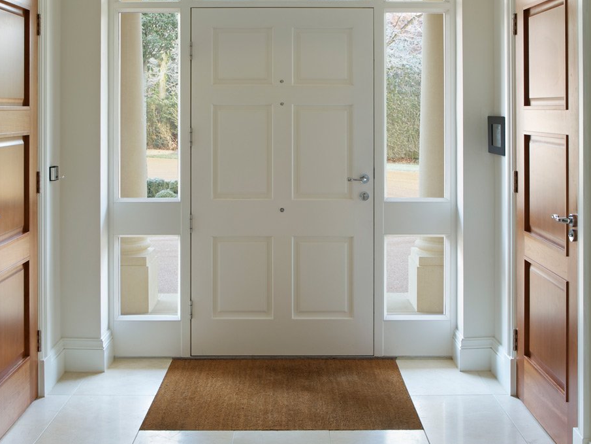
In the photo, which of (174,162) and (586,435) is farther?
(174,162)

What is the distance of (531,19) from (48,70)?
8.26 ft

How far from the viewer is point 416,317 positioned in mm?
4865

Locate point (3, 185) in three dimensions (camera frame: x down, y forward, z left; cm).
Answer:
(-17, 361, 135)

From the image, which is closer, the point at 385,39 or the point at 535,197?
the point at 535,197

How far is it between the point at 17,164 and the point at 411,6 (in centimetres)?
244

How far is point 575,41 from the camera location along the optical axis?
333cm

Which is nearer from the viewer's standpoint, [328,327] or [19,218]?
[19,218]

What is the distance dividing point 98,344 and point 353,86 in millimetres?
2140

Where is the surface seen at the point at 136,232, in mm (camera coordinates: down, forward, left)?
(63, 4748, 959)

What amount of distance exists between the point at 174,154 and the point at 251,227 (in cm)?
64

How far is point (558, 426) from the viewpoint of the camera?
3.60 m

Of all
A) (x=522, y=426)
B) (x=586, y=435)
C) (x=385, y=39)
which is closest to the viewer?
(x=586, y=435)

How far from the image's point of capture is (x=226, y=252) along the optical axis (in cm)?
479

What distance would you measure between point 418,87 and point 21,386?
110 inches

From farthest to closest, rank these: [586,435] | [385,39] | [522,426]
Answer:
[385,39] > [522,426] > [586,435]

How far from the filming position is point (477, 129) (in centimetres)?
457

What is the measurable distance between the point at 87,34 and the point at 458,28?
7.03 feet

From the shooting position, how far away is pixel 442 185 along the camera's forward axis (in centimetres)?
481

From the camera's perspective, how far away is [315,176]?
4.78 m

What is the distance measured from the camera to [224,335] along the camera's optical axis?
4826 mm

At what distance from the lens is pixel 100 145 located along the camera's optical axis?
14.8 feet

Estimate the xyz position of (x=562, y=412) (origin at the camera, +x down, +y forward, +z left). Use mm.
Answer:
(841, 3547, -1182)
